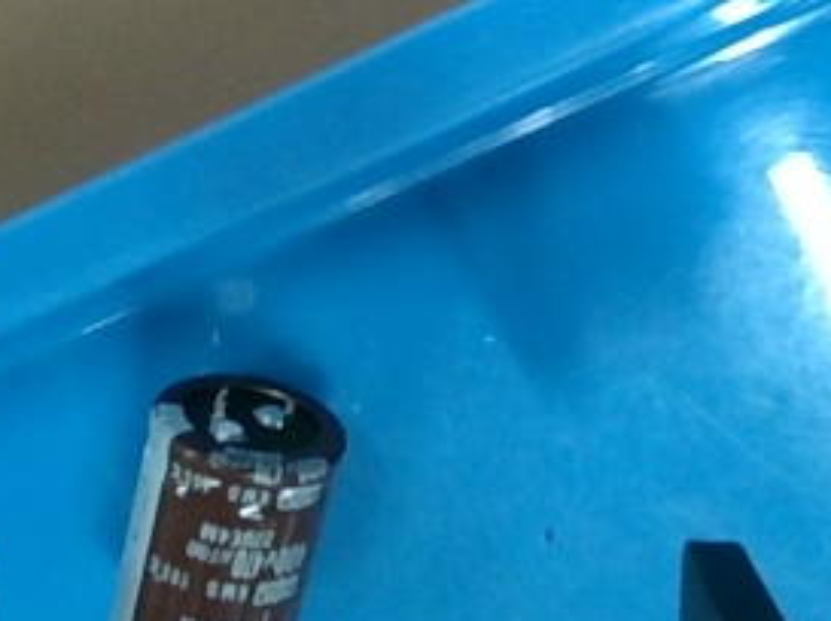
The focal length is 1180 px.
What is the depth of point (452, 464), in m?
0.196
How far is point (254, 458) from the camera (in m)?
0.171
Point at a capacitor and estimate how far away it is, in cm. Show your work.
Location: (238, 464)
Endpoints: (127, 525), (310, 575)
Span in pixels = √((310 - 127)² + (575 - 525)²) = 190 px
True span ≈ 2.8 cm
Depth = focal length × true span / span in pixels = 1180 × 2.8 / 190 = 17.4 cm
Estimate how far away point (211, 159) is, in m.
0.158
